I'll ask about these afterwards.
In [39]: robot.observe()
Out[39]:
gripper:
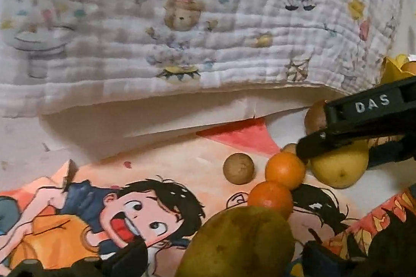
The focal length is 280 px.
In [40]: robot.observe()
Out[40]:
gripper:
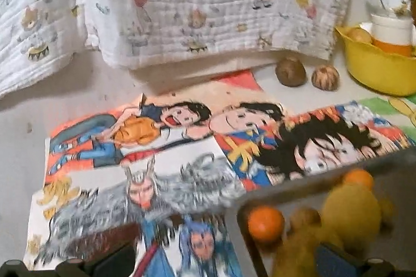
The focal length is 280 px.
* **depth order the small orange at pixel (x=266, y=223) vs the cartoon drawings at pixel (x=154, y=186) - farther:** cartoon drawings
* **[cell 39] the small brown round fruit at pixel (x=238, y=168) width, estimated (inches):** 1
